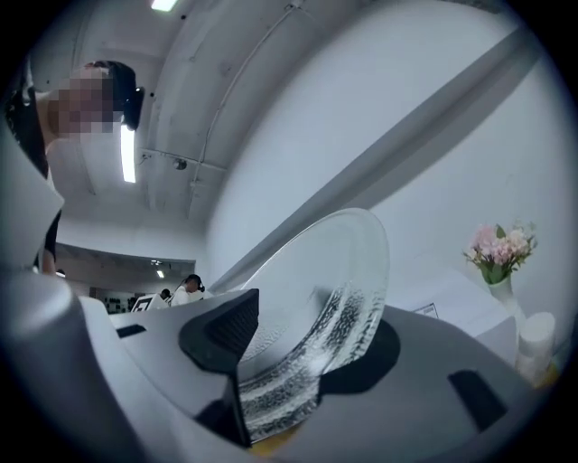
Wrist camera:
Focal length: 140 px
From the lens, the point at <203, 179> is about 6.9 feet away.
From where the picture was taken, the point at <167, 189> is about 6.8 feet away.
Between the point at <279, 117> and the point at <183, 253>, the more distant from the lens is the point at <183, 253>.
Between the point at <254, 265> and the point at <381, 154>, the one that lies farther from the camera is the point at <254, 265>.
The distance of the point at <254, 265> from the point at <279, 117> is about 4.7 feet.
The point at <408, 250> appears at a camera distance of 1.4 feet.
